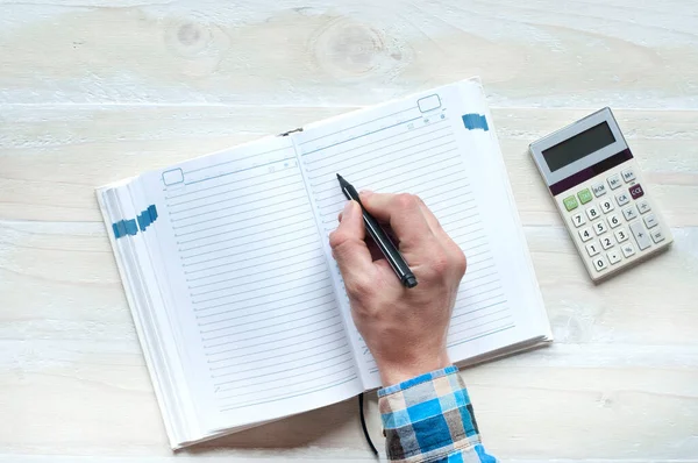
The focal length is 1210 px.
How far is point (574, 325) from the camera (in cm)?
96.1
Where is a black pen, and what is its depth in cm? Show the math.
Location: (380, 239)
Endpoints: (337, 173), (413, 286)
Size in the image = sqrt((413 - 337)^2 + (286 - 173)^2) = 136 px
Actual size: about 10.0 cm
Distance = focal length * actual size / size in the image = 1210 * 10.0 / 136 = 89.0 cm
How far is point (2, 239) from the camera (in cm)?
95.5
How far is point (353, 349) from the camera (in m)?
0.942
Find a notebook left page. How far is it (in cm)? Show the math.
Location: (247, 286)
Endpoints: (214, 154), (279, 417)
Size in the image = sqrt((279 - 214)^2 + (417 - 154)^2) = 271 px
Actual size: about 21.2 cm
Distance = focal length * actual size / size in the image = 1210 * 21.2 / 271 = 94.7 cm
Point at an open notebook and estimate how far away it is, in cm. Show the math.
Location: (282, 269)
Endpoints: (135, 321), (508, 185)
Size in the image = sqrt((508 - 135)^2 + (321 - 185)^2) = 397 px
Actual size: about 31.1 cm
Distance = focal length * actual size / size in the image = 1210 * 31.1 / 397 = 94.8 cm
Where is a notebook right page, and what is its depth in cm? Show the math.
Location: (455, 194)
Endpoints: (374, 108), (525, 339)
Size in the image = sqrt((525 - 374)^2 + (339 - 108)^2) = 276 px
Actual size: about 21.6 cm
Distance = focal length * actual size / size in the image = 1210 * 21.6 / 276 = 94.7 cm
